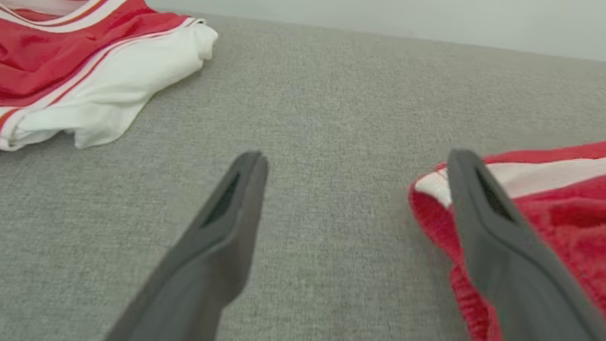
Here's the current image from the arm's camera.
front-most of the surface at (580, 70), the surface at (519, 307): The surface at (519, 307)
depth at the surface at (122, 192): 21.1 cm
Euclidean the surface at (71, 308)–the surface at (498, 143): 21.8 cm
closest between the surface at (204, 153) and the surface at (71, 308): The surface at (71, 308)
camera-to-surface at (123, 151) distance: 23.0 cm
